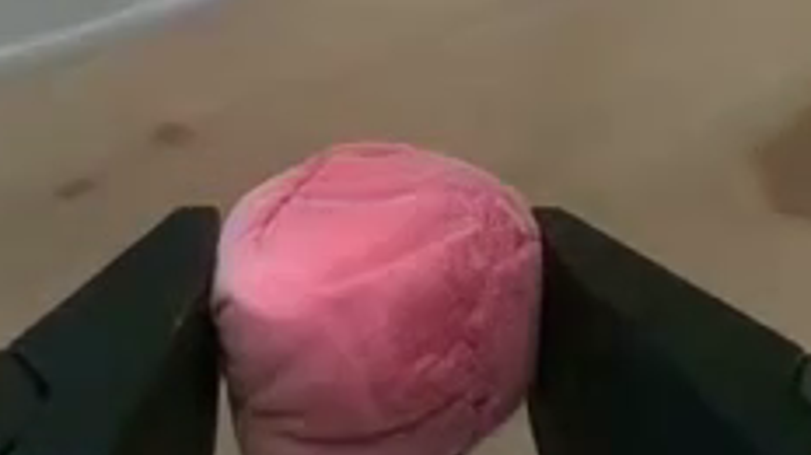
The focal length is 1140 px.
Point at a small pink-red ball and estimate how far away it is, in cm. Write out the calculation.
Position in the image: (375, 320)
Edge pixels: (218, 327), (540, 327)
Apparent size = 540 - 218 = 322 px
True size ≈ 2.5 cm
Distance = focal length · true size / apparent size = 1140 · 2.5 / 322 = 8.9 cm
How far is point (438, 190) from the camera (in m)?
0.088
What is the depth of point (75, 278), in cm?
12.0
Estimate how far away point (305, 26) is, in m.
0.120
